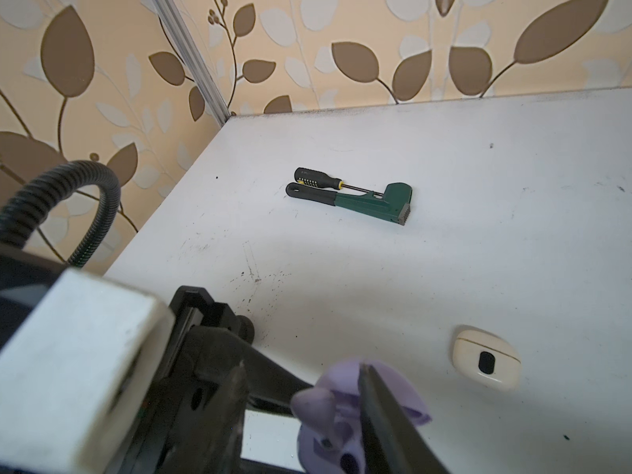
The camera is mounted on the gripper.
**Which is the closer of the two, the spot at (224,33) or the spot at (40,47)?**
The spot at (40,47) is closer.

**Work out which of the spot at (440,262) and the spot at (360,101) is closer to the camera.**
It looks like the spot at (440,262) is nearer.

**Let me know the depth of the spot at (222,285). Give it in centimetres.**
That's 41.9 cm.

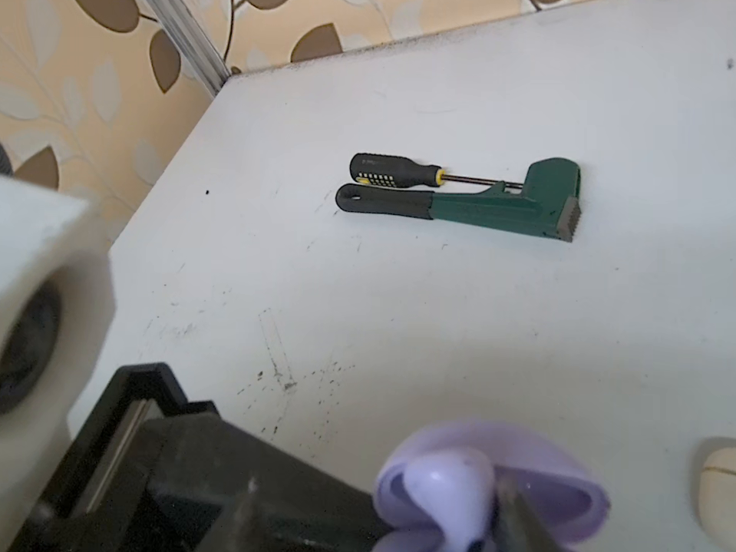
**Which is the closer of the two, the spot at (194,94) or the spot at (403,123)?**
The spot at (403,123) is closer.

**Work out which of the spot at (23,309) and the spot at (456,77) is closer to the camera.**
It looks like the spot at (23,309) is nearer.

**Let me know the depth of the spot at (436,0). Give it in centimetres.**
That's 61.1 cm.

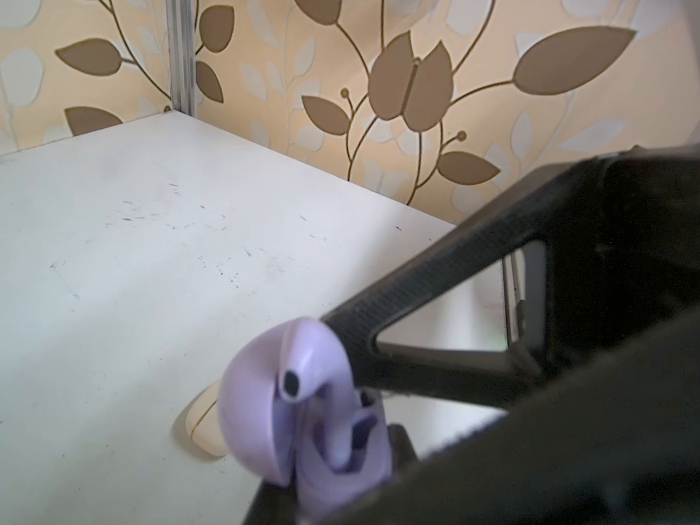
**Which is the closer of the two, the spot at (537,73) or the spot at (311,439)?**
The spot at (311,439) is closer.

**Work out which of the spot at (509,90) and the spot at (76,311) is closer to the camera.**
It looks like the spot at (76,311) is nearer.

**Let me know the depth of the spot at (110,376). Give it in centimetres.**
That's 26.7 cm.

